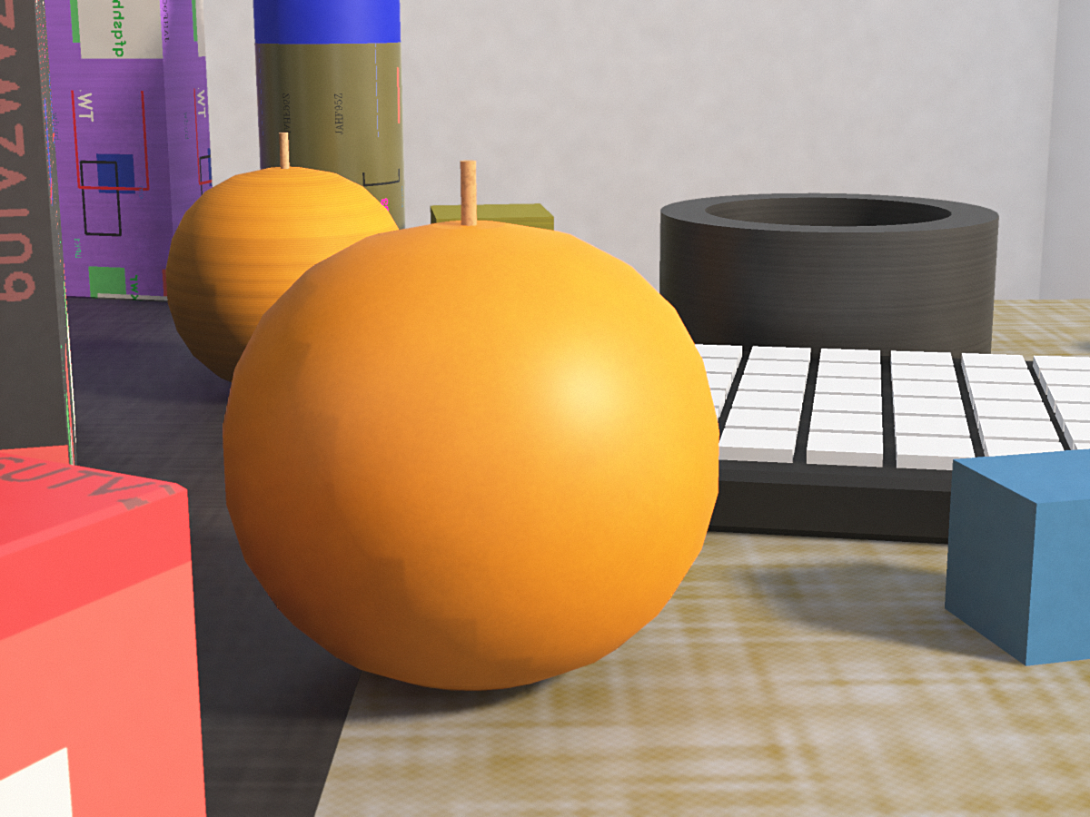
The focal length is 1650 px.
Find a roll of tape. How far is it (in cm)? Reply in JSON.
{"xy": [831, 271], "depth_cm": 46.8}
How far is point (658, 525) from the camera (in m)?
0.25
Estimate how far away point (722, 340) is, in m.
0.49
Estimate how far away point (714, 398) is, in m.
0.40
